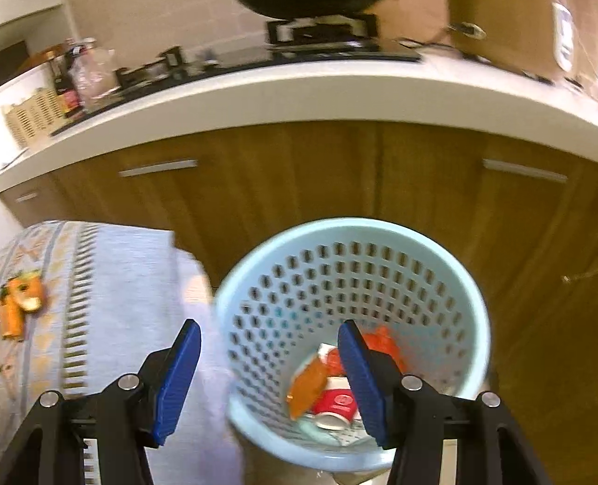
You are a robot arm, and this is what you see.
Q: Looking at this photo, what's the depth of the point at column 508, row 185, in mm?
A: roughly 290 millimeters
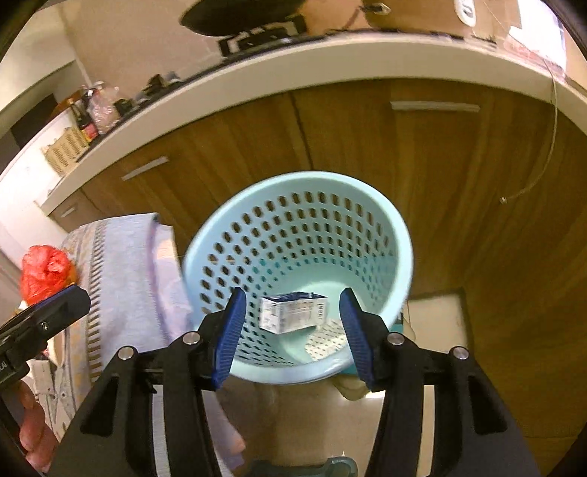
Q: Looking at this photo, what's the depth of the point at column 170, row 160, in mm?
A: roughly 351 millimeters
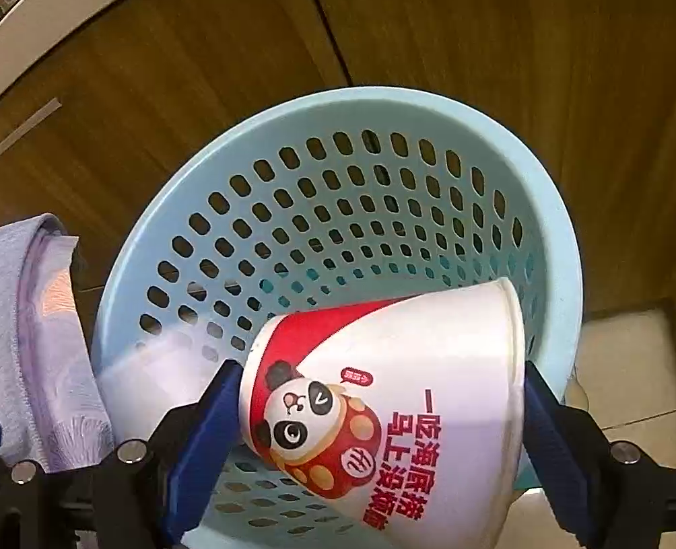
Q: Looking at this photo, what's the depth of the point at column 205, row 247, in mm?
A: roughly 297 millimeters
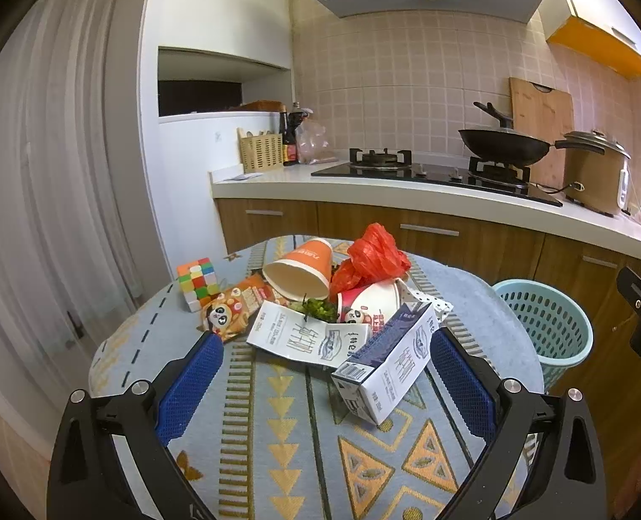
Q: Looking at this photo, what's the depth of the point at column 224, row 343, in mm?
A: roughly 300 millimeters
